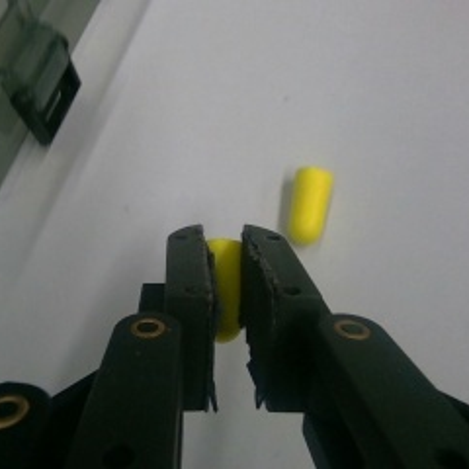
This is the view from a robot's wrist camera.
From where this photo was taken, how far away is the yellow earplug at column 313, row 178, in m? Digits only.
0.139
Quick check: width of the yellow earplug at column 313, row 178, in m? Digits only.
0.012
